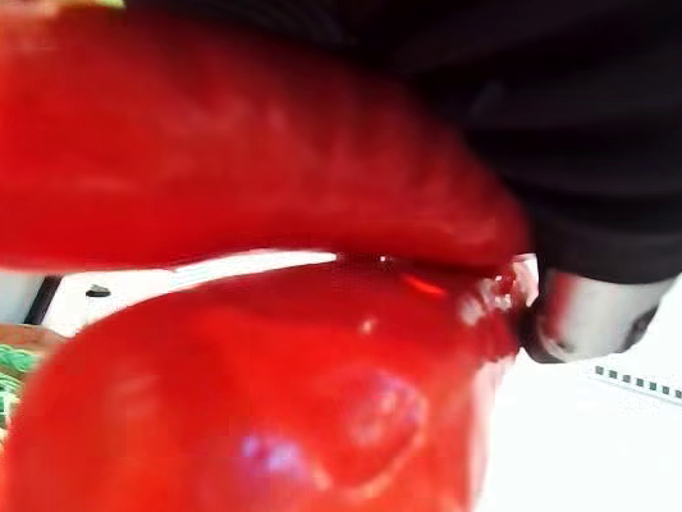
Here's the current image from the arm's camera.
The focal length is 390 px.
From this vantage point, how far off is the pepper at pixel (x=243, y=452)?
A) 0.024 meters B) 0.052 meters
B)
Straight-line distance, the surface at (x=509, y=327) to the pepper at pixel (x=243, y=452)?
A) 0.033 meters B) 0.066 meters
B)
How much distance lies between the surface at (x=449, y=329) and the surface at (x=365, y=402), point to point?
A) 0.048 meters B) 0.023 meters
B)
Length of the straight line joining the surface at (x=584, y=237) and the surface at (x=439, y=270)?
A) 0.025 meters B) 0.045 meters
A)
Which of the surface at (x=177, y=476) or the surface at (x=439, y=270) is the shorter distance from the camera?
A) the surface at (x=439, y=270) B) the surface at (x=177, y=476)
B)
Does the gap between the lens and the surface at (x=509, y=327) exceed 0.2 meters?
A) Yes B) No
B)
Tell me how far it is between the surface at (x=486, y=136) and the surface at (x=177, y=476).
A) 0.149 meters B) 0.068 meters
B)
